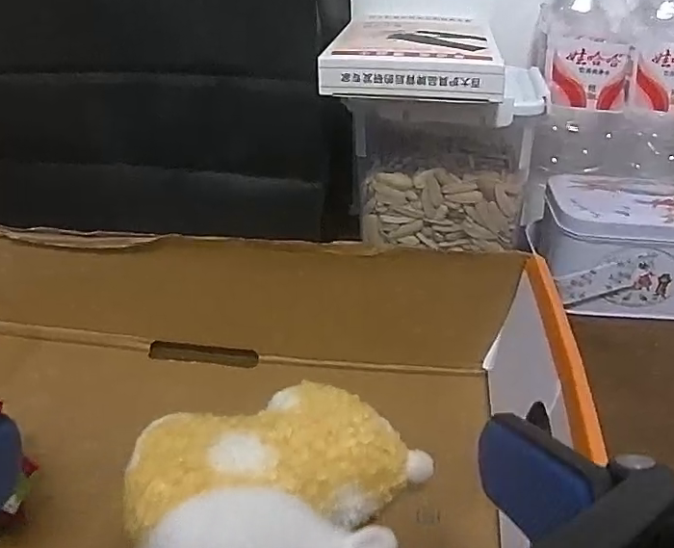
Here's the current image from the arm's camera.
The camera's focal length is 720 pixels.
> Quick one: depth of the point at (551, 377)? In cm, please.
26.2 cm
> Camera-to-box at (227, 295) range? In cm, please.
35.5 cm
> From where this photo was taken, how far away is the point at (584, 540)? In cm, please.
7.4 cm
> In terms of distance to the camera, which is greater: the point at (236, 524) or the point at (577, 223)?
the point at (577, 223)
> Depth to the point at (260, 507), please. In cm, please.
19.9 cm
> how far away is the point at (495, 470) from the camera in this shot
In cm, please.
13.0 cm
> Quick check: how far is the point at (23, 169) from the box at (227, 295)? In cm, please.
22.2 cm
